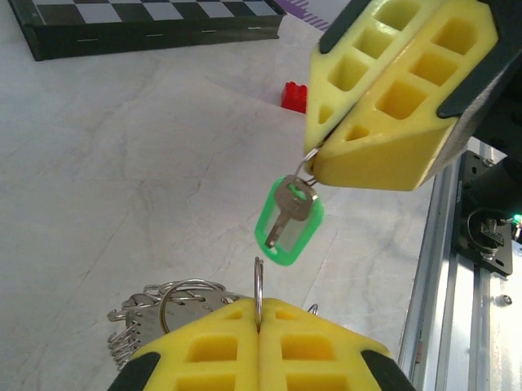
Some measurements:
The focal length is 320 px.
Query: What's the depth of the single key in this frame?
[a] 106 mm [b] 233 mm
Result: [a]
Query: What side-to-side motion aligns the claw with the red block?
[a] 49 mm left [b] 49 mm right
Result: [b]
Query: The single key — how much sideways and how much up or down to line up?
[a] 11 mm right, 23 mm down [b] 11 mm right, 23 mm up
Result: [b]
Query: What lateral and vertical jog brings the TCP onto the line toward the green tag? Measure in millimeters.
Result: 10 mm right, 7 mm up
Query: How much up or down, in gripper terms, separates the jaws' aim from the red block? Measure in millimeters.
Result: 7 mm up
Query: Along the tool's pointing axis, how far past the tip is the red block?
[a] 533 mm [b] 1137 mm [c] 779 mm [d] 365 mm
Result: [d]
